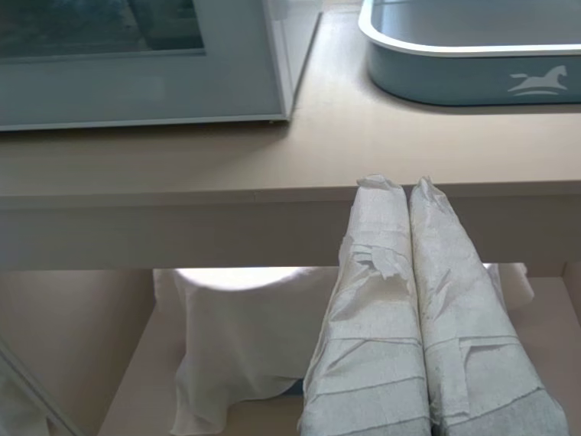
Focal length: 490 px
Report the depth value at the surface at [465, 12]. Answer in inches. I'd estimate 27.1 inches.
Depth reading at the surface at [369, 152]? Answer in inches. Depth: 17.6 inches.
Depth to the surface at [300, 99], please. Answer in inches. That's 21.3 inches.
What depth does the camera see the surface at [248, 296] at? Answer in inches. Around 27.4 inches.
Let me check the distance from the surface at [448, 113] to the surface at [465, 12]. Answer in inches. roughly 11.5 inches
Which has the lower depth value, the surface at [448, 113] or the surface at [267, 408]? The surface at [448, 113], by the look of it.
